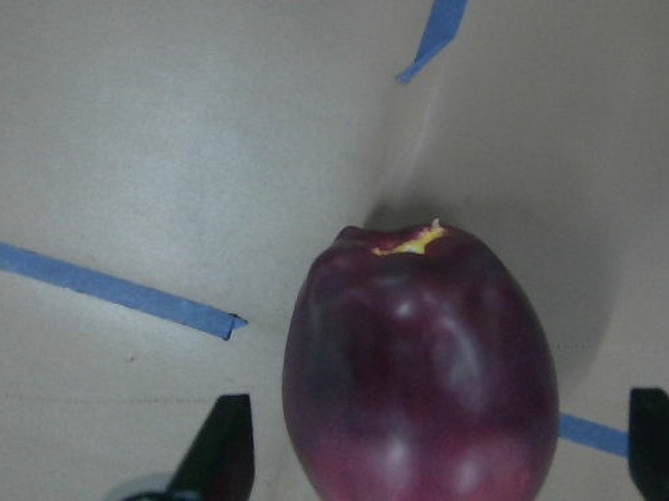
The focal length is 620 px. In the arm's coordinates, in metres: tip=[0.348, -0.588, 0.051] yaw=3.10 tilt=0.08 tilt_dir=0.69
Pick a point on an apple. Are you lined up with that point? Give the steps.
Apple: pixel (423, 375)
Spot straight below the gripper: (436, 404)
Error right in the picture ~ -0.002 m
Error up in the picture ~ 0.011 m
Picture right, in the arm's axes = (cos(yaw), sin(yaw)) = (cos(3.10), sin(3.10)) = (-0.999, 0.042)
Picture up, in the arm's axes = (-sin(yaw), cos(yaw)) = (-0.042, -0.999)
Move = error right * picture right + error up * picture up = -0.002 * (-0.999, 0.042) + 0.011 * (-0.042, -0.999) = (0.002, -0.011) m
Target = tip + move = (0.348, -0.588) + (0.002, -0.011) = (0.350, -0.599) m
Length of the move = sqrt(0.002**2 + (-0.011)**2) = 0.011 m
Lined up (within 0.02 m)? 0.011 < 0.02, so yes
